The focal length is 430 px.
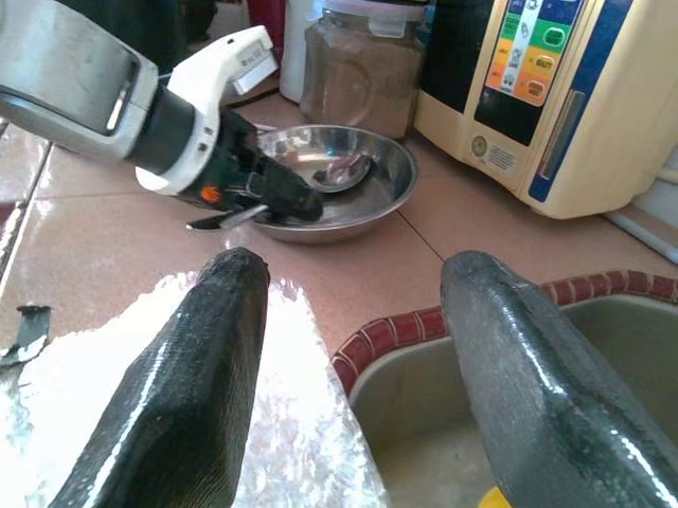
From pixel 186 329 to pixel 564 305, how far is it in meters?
0.31

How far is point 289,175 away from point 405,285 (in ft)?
0.37

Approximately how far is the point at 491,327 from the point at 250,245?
263mm

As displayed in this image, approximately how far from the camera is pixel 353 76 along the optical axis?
0.45 m

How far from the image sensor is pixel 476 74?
15.78 inches

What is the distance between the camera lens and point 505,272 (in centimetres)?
8.2

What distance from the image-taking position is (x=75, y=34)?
0.19 m

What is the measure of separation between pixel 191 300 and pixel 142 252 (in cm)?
25.3

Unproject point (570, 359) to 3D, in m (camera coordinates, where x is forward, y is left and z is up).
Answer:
(0.060, -0.034, -0.017)

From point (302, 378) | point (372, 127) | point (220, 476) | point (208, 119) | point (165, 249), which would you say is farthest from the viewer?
point (372, 127)

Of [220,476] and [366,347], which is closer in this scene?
[220,476]

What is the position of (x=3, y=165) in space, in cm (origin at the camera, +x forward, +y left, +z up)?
(39.4, 31.1, 7.4)

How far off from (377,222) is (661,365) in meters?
0.26

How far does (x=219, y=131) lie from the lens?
258 mm

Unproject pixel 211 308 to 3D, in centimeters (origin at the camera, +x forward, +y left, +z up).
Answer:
(7.1, 2.1, -1.1)

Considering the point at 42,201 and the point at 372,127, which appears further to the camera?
the point at 372,127

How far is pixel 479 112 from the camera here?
0.41 meters

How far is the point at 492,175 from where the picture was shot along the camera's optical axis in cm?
41.4

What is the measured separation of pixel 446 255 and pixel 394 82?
216 millimetres

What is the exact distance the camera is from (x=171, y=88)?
0.861 ft

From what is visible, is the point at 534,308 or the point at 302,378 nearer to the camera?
the point at 534,308

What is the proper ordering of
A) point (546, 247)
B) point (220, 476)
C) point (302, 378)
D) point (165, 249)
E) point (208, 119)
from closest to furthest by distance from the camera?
point (220, 476)
point (302, 378)
point (208, 119)
point (165, 249)
point (546, 247)

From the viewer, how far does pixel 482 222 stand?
38.2 centimetres
